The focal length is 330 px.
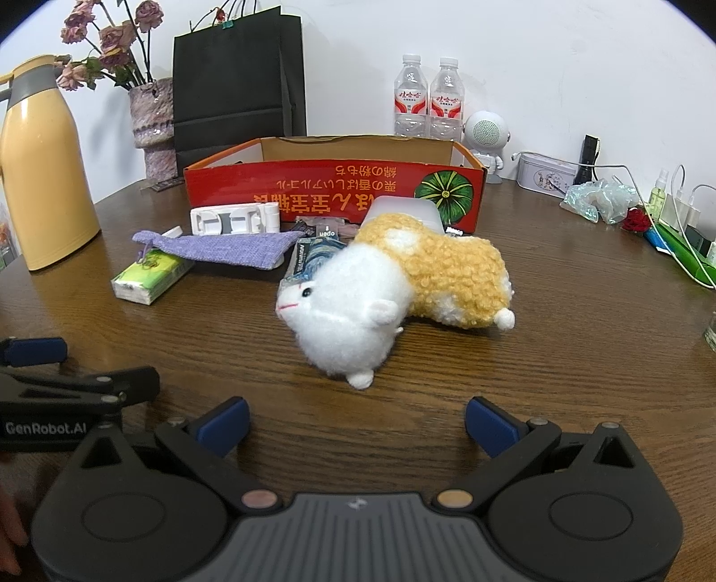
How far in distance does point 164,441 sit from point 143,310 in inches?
7.59

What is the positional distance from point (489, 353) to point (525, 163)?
18.90 inches

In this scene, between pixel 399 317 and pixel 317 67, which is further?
pixel 317 67

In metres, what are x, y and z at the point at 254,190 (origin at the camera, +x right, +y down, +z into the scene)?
(-0.112, -0.137, 0.319)

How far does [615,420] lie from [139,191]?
2.635 ft

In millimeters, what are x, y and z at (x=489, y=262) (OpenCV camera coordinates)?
(72, -33, 175)

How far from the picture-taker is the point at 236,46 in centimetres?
40.2

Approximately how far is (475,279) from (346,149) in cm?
40.6

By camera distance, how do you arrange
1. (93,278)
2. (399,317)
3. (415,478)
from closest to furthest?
(415,478)
(399,317)
(93,278)

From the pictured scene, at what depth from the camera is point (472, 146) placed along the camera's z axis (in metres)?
0.51

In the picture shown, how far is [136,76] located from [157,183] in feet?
0.85

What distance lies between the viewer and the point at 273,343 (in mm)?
194

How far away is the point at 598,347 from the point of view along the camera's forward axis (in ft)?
0.62

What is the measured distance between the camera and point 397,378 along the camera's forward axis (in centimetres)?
17.3

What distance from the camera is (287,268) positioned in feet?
0.86

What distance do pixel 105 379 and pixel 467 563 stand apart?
14.7 cm

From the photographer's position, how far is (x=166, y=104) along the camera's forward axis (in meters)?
0.49

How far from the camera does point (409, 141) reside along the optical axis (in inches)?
17.97

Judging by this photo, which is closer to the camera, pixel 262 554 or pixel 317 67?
pixel 262 554

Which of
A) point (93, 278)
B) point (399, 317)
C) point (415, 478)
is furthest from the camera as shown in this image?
point (93, 278)

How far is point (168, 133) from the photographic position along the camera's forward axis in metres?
0.52

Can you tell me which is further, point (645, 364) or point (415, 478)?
point (645, 364)

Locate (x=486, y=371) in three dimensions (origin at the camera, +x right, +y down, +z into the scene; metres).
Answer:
(0.070, 0.029, 0.176)
